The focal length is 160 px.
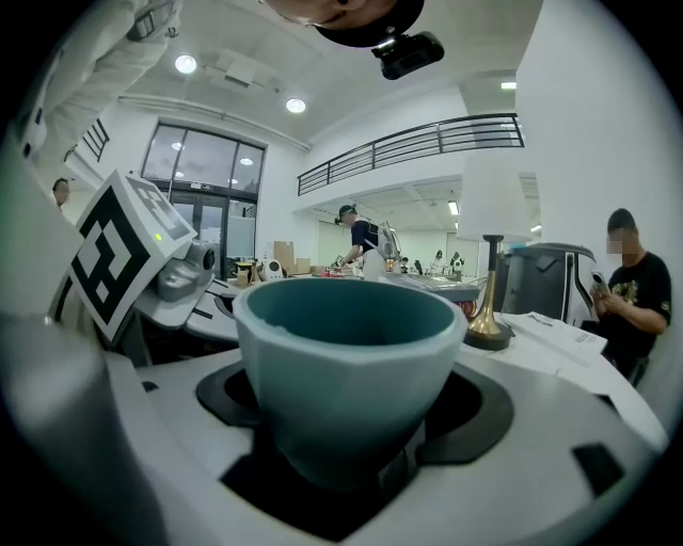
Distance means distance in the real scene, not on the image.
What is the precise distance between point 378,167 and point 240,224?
11.481 feet

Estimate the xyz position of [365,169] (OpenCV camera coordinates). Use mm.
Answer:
(471, -2200, 3165)

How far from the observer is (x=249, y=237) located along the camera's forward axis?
3.74m

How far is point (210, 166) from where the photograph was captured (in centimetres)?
284.2

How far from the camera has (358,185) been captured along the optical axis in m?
3.34

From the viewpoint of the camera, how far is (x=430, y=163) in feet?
7.54

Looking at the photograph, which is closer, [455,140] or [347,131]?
[455,140]

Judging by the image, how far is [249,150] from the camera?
343.8cm

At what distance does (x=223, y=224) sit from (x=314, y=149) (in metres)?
3.27

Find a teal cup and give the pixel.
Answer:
[346,372]

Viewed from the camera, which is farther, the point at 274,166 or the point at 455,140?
the point at 274,166

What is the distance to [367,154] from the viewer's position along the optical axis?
3081mm

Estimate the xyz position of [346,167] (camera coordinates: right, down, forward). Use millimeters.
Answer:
(58, -2443, 3486)

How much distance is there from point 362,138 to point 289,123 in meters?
2.14

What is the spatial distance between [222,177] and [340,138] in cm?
315.1

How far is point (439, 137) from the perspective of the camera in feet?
6.77

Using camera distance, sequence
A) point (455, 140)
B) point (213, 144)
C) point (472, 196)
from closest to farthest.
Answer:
point (472, 196) → point (455, 140) → point (213, 144)

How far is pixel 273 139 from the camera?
3.55m
